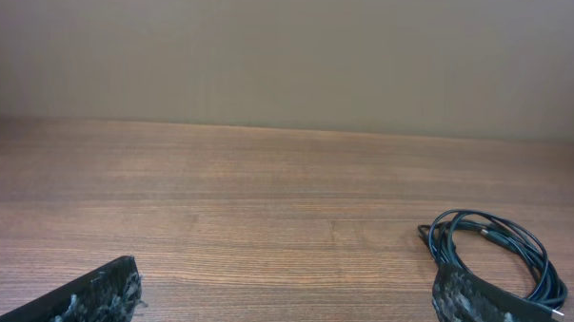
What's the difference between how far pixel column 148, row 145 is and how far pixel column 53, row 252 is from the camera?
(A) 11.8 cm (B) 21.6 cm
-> (B) 21.6 cm
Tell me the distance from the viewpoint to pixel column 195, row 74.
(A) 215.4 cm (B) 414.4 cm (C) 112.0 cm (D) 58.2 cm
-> (D) 58.2 cm
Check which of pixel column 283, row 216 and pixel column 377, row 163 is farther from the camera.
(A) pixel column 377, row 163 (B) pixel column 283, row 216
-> (A) pixel column 377, row 163
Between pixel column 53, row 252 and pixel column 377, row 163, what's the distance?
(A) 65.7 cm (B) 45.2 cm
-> (B) 45.2 cm
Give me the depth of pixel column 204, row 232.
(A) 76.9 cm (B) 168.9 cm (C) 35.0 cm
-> (C) 35.0 cm
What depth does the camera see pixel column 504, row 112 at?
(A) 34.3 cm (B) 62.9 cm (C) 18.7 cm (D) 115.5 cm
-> (B) 62.9 cm
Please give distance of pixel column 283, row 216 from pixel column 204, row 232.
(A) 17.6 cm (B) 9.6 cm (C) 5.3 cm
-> (B) 9.6 cm
